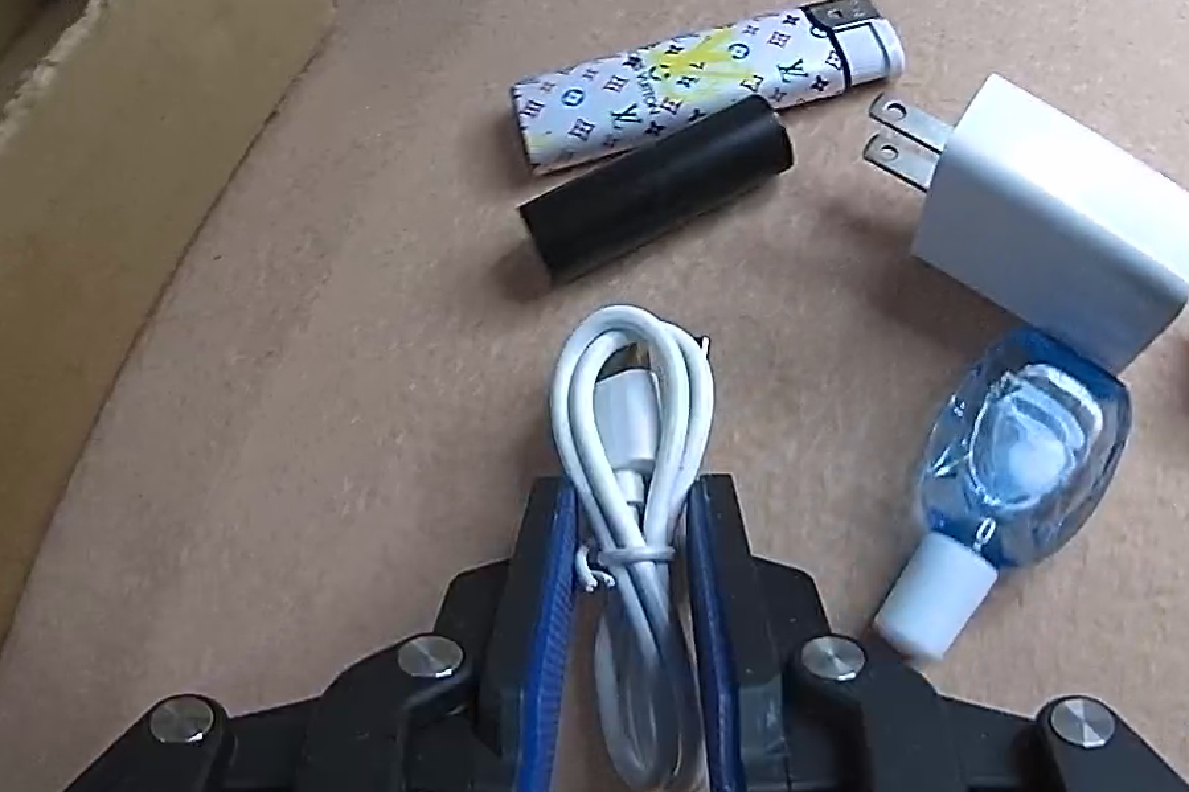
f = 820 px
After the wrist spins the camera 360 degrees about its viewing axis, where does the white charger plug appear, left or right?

Right.

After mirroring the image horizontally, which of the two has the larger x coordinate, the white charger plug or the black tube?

The black tube.

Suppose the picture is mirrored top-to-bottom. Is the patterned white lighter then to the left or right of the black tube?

Right.

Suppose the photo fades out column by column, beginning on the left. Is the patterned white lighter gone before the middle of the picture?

No.

